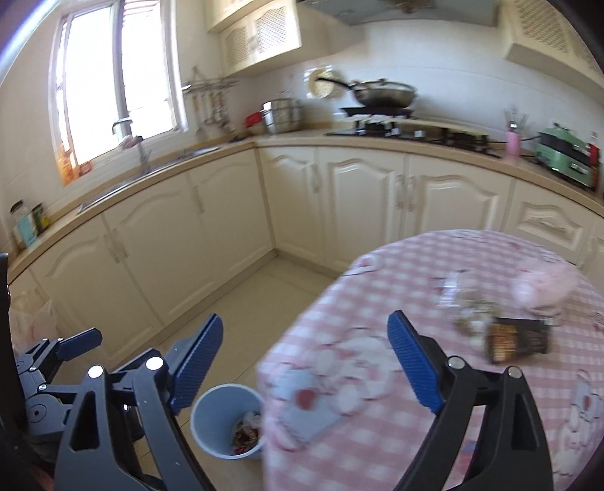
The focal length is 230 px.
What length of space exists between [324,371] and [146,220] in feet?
3.21

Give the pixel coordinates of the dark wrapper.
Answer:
[518, 339]

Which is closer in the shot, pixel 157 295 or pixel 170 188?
pixel 170 188

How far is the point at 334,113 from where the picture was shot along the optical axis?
4.459ft

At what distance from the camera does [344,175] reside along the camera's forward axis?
945 millimetres

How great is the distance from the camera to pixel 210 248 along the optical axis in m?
1.15

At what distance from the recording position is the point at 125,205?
0.73 m

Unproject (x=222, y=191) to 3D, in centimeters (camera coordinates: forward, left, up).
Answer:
(110.3, 41.9, 31.3)

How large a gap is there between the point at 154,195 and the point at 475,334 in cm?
109.1

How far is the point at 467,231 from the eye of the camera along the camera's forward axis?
13.49 inches

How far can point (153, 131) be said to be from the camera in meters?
1.26

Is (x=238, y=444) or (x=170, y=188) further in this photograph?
(x=170, y=188)

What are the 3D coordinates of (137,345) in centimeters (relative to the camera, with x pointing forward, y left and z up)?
(90.0, 85.7, -47.6)

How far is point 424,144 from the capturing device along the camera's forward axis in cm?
67.1

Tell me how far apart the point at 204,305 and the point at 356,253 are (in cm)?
88.5

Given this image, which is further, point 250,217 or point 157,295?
point 250,217

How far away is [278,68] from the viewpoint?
1339 mm

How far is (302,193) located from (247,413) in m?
1.01
